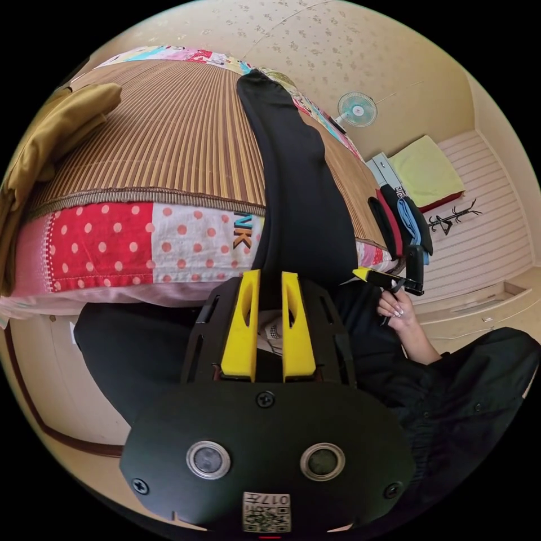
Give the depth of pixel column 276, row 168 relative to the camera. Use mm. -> 254 mm
